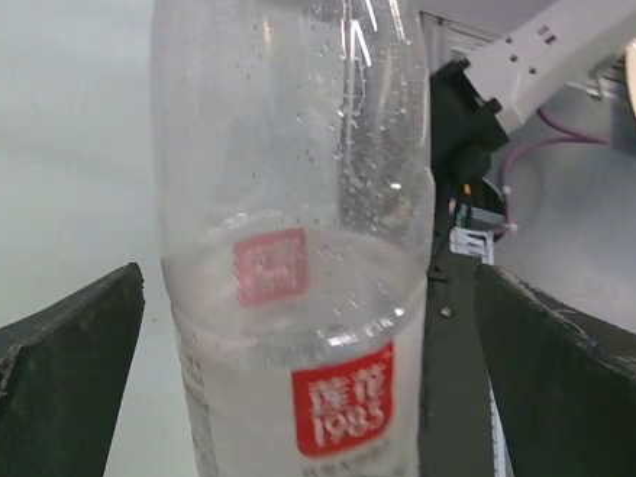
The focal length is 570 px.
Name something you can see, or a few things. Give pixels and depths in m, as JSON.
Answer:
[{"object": "table", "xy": [6, 34], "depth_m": 0.563}]

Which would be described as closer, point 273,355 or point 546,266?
point 273,355

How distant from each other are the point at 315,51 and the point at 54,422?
0.082 meters

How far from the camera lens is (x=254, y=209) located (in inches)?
4.41

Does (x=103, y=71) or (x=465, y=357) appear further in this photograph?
(x=103, y=71)

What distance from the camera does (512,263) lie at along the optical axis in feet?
1.865

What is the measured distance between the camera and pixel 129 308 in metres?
0.140

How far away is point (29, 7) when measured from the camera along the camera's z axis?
0.588 m

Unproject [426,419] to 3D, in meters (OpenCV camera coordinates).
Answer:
(0.088, 0.146, 0.463)

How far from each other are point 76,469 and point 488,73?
427 mm

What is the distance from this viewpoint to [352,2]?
0.104m

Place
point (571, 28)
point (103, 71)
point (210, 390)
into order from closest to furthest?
point (210, 390), point (571, 28), point (103, 71)

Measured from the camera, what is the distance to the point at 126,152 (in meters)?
0.526

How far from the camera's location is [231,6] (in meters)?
0.103

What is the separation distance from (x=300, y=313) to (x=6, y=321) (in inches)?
15.15

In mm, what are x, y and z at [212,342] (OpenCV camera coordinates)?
(-23, 22, 123)

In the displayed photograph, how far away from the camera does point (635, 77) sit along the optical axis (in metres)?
0.774

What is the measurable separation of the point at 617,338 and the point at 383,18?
0.072 meters
